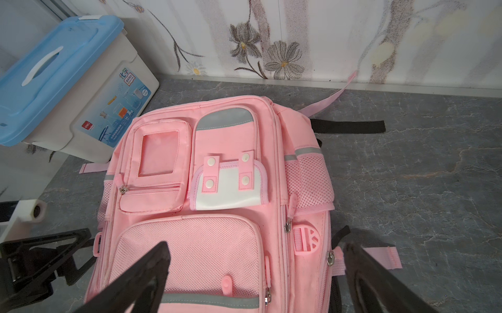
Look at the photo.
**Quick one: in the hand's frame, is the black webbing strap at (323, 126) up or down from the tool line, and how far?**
Down: 0.029 metres.

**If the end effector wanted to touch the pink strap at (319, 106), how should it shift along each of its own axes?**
Right: 0.136 metres; up: 0.004 metres; forward: 0.314 metres.

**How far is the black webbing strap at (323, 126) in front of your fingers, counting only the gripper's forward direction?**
0.286 metres.

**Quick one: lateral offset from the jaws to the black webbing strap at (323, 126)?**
Right: 0.140 metres.

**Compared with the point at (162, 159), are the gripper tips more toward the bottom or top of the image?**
Bottom.

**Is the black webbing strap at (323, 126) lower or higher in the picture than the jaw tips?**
Higher.

